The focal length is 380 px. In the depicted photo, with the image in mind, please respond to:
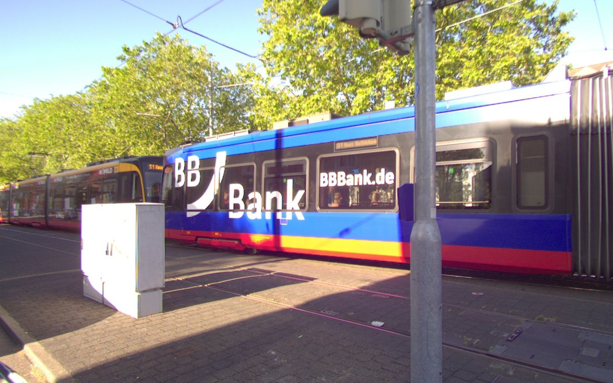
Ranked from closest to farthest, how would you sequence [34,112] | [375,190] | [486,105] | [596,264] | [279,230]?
1. [596,264]
2. [486,105]
3. [279,230]
4. [375,190]
5. [34,112]

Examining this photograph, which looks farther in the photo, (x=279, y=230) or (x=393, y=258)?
(x=279, y=230)

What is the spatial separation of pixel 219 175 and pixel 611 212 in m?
8.69

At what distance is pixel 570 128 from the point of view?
5.57 meters

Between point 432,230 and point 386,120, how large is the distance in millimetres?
2318

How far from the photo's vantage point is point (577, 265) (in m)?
5.48

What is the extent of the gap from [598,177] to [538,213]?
935 millimetres

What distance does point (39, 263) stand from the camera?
1002 cm

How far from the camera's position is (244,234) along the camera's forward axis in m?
10.2

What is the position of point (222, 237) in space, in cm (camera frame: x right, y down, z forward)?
(-236, 125, 1079)

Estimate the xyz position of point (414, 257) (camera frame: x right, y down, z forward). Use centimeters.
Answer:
(208, 124, 719)

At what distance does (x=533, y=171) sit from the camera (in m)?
5.93

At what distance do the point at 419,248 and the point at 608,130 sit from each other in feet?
11.3

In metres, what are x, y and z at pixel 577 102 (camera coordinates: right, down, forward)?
(4.11, -1.31, 5.62)

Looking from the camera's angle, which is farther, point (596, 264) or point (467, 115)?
point (467, 115)

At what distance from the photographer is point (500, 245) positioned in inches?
243

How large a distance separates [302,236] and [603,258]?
5.71m

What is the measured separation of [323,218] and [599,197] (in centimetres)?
505

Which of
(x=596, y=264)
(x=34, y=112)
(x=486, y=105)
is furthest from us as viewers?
(x=34, y=112)

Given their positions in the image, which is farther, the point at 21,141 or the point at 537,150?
the point at 21,141

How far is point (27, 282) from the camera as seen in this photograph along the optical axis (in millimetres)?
7421

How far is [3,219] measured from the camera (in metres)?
32.9

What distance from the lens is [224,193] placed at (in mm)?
10680
